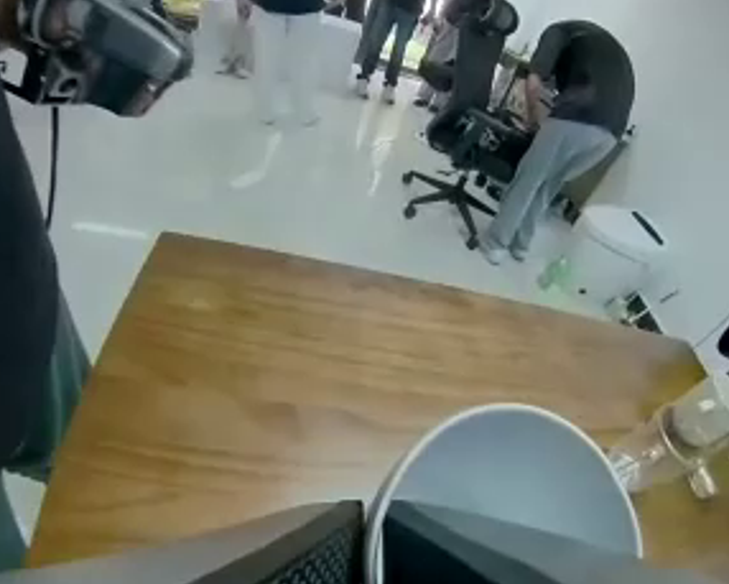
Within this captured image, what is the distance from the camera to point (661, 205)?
2024 millimetres

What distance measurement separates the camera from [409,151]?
2.732 m

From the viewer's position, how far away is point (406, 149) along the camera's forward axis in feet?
8.978

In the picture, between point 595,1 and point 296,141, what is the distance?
9.907ft

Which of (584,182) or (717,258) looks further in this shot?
(584,182)

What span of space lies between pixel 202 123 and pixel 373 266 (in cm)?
153.4

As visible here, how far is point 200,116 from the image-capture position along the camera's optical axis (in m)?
2.323

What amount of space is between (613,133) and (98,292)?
220.0 centimetres

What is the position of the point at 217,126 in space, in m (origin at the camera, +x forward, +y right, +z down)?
(2.281, -0.933, -1.063)

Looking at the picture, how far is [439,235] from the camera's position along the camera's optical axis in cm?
205.3

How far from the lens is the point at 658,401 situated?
50.8cm

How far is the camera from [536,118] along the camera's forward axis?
5.396ft

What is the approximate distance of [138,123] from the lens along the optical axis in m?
2.106

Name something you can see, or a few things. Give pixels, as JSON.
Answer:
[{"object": "held cup", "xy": [508, 470]}]

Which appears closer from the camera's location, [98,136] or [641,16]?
[98,136]

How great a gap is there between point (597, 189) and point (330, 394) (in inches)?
117.59

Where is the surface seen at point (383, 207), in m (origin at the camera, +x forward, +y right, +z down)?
(2.098, 0.105, -0.466)
